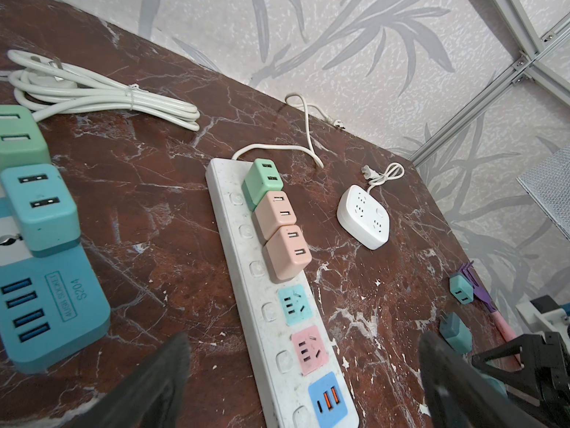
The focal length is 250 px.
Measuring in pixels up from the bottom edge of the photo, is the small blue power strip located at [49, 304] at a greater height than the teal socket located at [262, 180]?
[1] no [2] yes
1
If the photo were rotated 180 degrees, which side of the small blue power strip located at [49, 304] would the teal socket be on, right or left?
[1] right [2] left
2
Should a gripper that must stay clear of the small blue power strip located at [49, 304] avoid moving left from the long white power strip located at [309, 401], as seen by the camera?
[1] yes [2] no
1
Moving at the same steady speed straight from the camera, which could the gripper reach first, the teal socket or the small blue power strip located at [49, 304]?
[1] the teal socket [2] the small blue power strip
2
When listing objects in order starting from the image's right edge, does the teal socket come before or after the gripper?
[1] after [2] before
1
